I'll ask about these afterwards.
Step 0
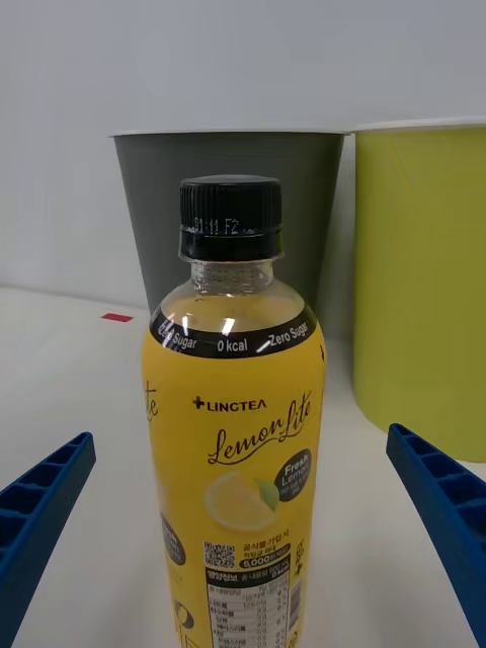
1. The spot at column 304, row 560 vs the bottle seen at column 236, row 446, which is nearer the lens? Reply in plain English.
Checking the spot at column 304, row 560 against the bottle seen at column 236, row 446, the one with less depth is the bottle seen at column 236, row 446.
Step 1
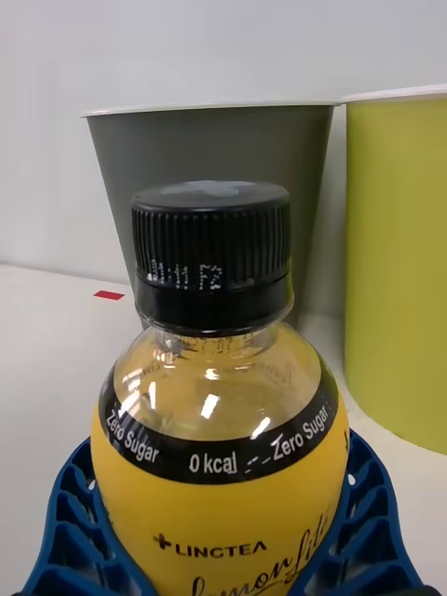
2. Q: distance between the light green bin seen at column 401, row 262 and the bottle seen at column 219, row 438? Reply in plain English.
The straight-line distance between the light green bin seen at column 401, row 262 and the bottle seen at column 219, row 438 is 7.4 in.
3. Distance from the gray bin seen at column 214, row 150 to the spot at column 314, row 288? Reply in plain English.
Going straight from the spot at column 314, row 288 to the gray bin seen at column 214, row 150 covers 10.4 in.
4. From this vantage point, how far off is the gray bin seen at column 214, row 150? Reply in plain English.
Measured from the camera, the gray bin seen at column 214, row 150 is 8.8 in away.
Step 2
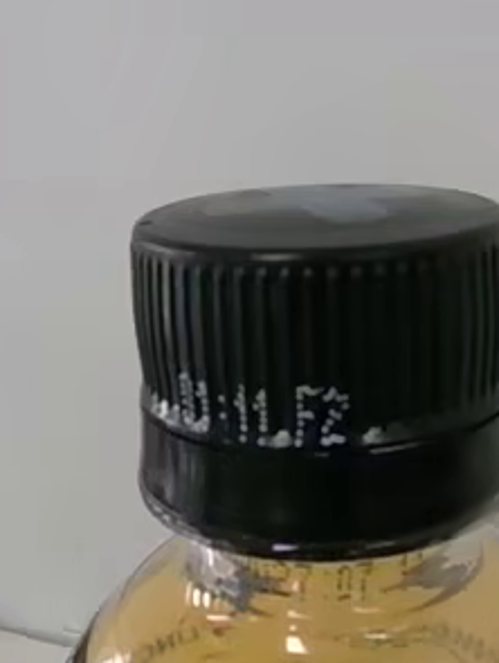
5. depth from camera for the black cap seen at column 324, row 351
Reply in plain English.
The black cap seen at column 324, row 351 lies at roughly 2.8 in from the camera.
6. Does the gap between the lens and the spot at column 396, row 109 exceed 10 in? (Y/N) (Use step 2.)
Y
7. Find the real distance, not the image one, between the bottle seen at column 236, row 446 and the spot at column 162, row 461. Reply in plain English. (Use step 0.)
A straight line from the bottle seen at column 236, row 446 to the spot at column 162, row 461 would be 1.2 in long.
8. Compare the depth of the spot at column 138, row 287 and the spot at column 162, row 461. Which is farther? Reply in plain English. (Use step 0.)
Of the spot at column 138, row 287 and the spot at column 162, row 461, the more distant from the viewpoint is the spot at column 138, row 287.
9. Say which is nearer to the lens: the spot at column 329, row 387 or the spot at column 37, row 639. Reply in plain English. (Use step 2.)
Between the spot at column 329, row 387 and the spot at column 37, row 639, the lens is nearest to the spot at column 329, row 387.
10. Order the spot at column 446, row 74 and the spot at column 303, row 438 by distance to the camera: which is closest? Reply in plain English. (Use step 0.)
Of the spot at column 303, row 438 and the spot at column 446, row 74, the one nearer the lens is the spot at column 303, row 438.
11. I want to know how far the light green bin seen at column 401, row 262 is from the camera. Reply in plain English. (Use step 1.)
The camera sees the light green bin seen at column 401, row 262 at a depth of 8.6 in.
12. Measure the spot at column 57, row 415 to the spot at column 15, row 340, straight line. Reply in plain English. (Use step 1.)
The straight-line distance between the spot at column 57, row 415 and the spot at column 15, row 340 is 6.4 in.
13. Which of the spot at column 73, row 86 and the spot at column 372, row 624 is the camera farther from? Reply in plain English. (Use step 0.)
Of the spot at column 73, row 86 and the spot at column 372, row 624, the more distant from the viewpoint is the spot at column 73, row 86.
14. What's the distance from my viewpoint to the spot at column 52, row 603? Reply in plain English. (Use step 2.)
The spot at column 52, row 603 lies at roughly 28.5 in from the camera.
